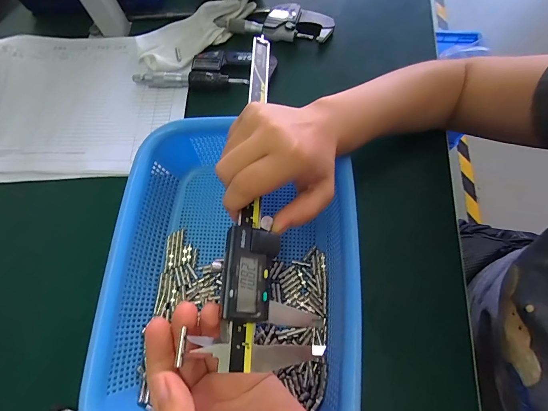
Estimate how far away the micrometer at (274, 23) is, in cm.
41.4
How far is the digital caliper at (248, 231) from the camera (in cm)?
23.0
